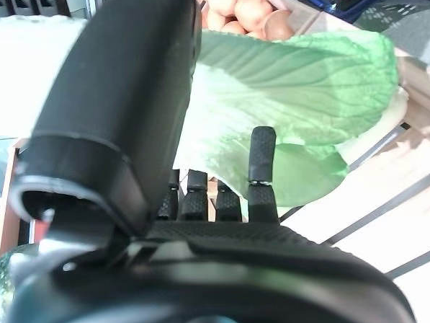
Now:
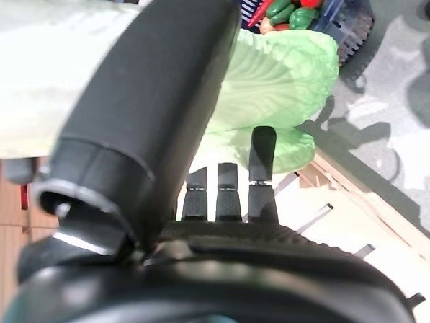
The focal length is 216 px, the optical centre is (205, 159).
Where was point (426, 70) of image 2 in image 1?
out of view
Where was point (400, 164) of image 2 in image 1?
out of view
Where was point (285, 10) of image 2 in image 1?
out of view
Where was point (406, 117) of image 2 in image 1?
out of view
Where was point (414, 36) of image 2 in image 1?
out of view
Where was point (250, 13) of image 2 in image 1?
out of view
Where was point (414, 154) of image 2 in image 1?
out of view
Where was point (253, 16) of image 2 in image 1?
out of view
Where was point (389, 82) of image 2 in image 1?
out of view
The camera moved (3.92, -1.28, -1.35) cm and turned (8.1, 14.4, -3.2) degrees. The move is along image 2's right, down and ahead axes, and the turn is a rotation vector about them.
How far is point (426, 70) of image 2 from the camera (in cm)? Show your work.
In image 1: out of view, so can't triangulate
Depth by eye ≈ 51.3 cm
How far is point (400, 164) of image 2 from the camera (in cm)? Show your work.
In image 1: out of view, so can't triangulate
Depth by eye ≈ 55.2 cm
